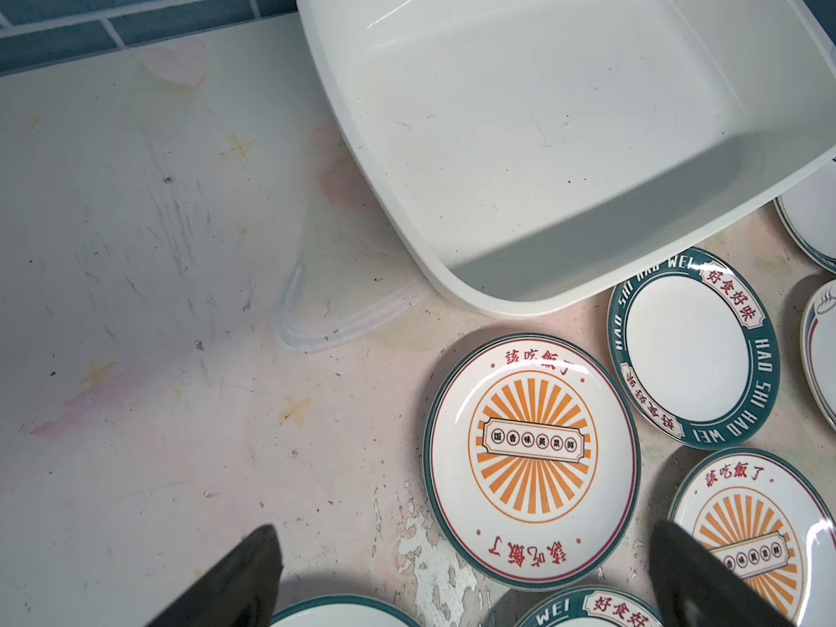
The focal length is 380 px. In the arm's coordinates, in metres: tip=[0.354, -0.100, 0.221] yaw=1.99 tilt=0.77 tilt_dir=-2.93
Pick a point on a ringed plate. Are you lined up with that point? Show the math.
Ringed plate: at (749, 506)
Going straight down, the gripper lands at: (411, 459)
Error right in the image ≈ 0.302 m
Error up in the image ≈ -0.042 m
Image right, in the arm's axes = (cos(yaw), sin(yaw)) = (cos(1.99), sin(1.99)) = (-0.407, 0.913)
Image up, in the arm's axes = (-sin(yaw), cos(yaw)) = (-0.913, -0.407)
Move = error right × image right + error up × image up = 0.302 × (-0.407, 0.913) + (-0.042) × (-0.913, -0.407) = (-0.085, 0.293) m
New position = tip + move = (0.354, -0.100) + (-0.085, 0.293) = (0.269, 0.193) m
Length of the move = √((-0.085)² + 0.293²) = 0.305 m
Lined up (within 0.02 m)? 0.305 ≥ 0.02, so no
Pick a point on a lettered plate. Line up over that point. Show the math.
Lettered plate: at (531, 440)
Going straight down, the gripper lands at: (411, 459)
Error right in the image ≈ 0.097 m
Error up in the image ≈ 0.012 m
Image right, in the arm's axes = (cos(yaw), sin(yaw)) = (cos(1.99), sin(1.99)) = (-0.407, 0.913)
Image up, in the arm's axes = (-sin(yaw), cos(yaw)) = (-0.913, -0.407)
Move = error right × image right + error up × image up = 0.097 × (-0.407, 0.913) + 0.012 × (-0.913, -0.407) = (-0.050, 0.084) m
New position = tip + move = (0.354, -0.100) + (-0.050, 0.084) = (0.304, -0.016) m
Length of the move = √((-0.050)² + 0.084²) = 0.098 m
Lined up before the move (within 0.02 m)? 0.098 ≥ 0.02, so no
